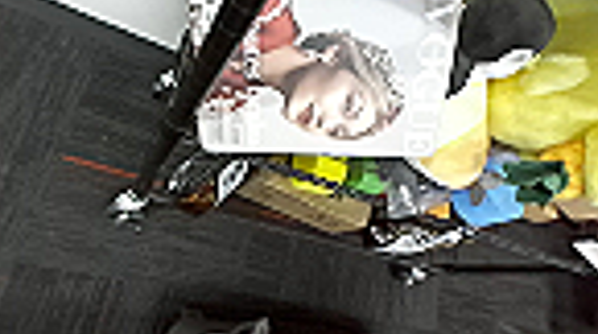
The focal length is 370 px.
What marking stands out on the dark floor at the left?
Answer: A thin reddish-orange line stands out against the dark floor.
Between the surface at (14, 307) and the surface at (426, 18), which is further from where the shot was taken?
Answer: The surface at (14, 307) lies farther out.
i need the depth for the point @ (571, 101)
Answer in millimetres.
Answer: Looks like 410 millimeters.
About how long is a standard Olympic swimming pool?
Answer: 50 metres
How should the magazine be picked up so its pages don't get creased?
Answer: Support it flat and grip gently
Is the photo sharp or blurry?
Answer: The photo is blurry and low in resolution, so fine details are hard to make out.
